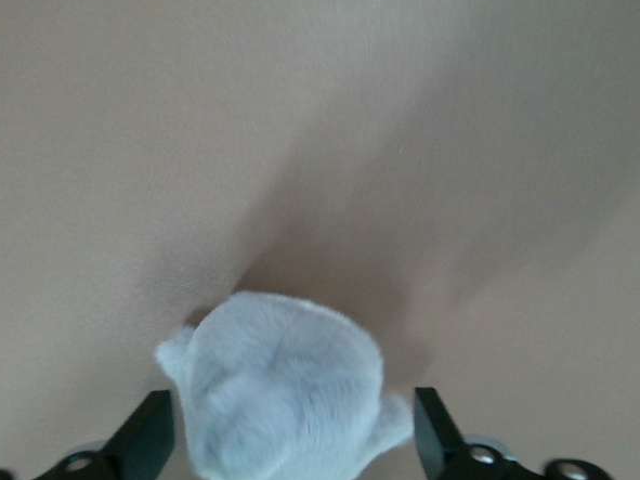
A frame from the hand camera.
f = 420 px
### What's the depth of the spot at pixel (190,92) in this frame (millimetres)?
It's about 180 millimetres away.

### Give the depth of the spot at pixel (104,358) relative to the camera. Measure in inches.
7.9 inches or so.

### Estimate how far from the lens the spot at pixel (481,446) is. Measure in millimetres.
Depth: 106 millimetres.

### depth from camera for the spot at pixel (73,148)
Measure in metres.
Roughly 0.185 metres from the viewpoint.

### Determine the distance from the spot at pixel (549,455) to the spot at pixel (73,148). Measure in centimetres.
Close to 27.6 centimetres.

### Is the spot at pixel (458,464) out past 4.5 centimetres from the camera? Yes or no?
yes

